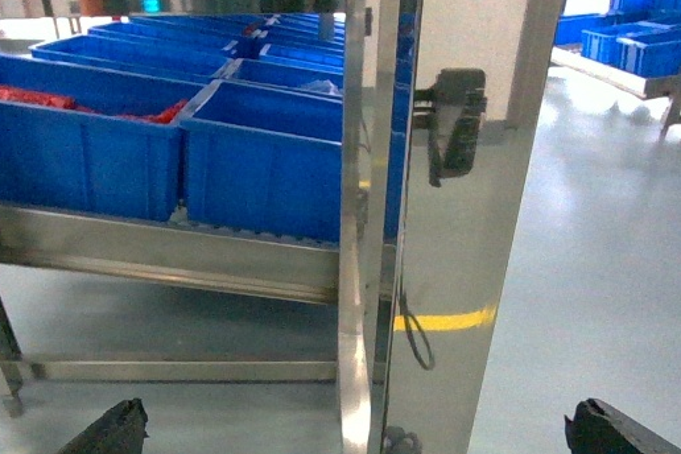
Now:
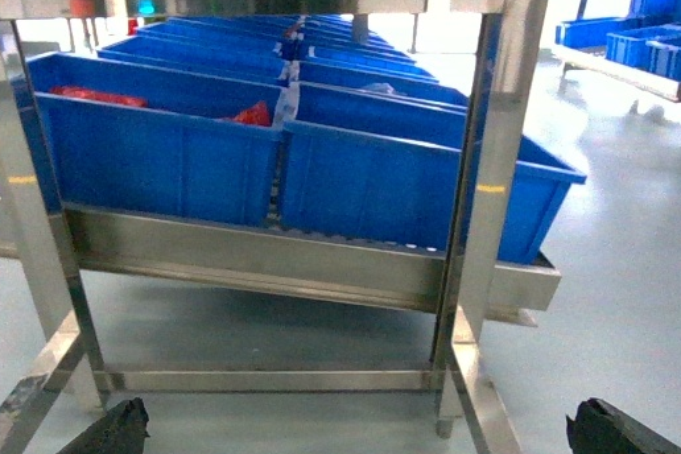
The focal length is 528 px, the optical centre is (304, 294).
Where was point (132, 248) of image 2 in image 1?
[39, 242]
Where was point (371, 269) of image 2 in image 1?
[273, 263]
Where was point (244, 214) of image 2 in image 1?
[151, 209]
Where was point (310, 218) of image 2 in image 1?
[216, 213]
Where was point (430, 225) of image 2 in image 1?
[334, 219]
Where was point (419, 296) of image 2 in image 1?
[323, 289]
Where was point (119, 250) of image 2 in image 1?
[26, 243]
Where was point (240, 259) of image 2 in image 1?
[146, 253]
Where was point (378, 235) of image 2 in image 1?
[284, 230]
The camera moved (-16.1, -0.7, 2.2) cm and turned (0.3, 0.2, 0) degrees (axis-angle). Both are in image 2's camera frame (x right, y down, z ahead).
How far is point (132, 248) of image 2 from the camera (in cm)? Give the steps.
In image 1: (39, 242)
Lens distortion: small
Corrected for the turn = (39, 242) rotated by (-0.3, -0.2, 0) degrees = (37, 245)
Parallax in x = 37 − 132 = -95 px
Pixels from centre = 37 − 304 = -267 px
Depth = (focal length × move right − pixels from centre × move ahead) / parallax = (528 × (-16.1) − (-267) × 2.2) / (-95) = (-8500.8 − (-587.4)) / (-95) = -7913.4 / (-95) = 83.3 cm
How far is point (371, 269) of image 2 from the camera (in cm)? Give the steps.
In image 1: (273, 263)
Lens distortion: small
Corrected for the turn = (273, 263) rotated by (-0.3, -0.2, 0) degrees = (271, 266)
Parallax in x = 271 − 371 = -100 px
Pixels from centre = 271 − 304 = -33 px
Depth = (focal length × move right − pixels from centre × move ahead) / parallax = (528 × (-16.1) − (-33) × 2.2) / (-100) = (-8500.8 − (-72.6)) / (-100) = -8428.2 / (-100) = 84.3 cm
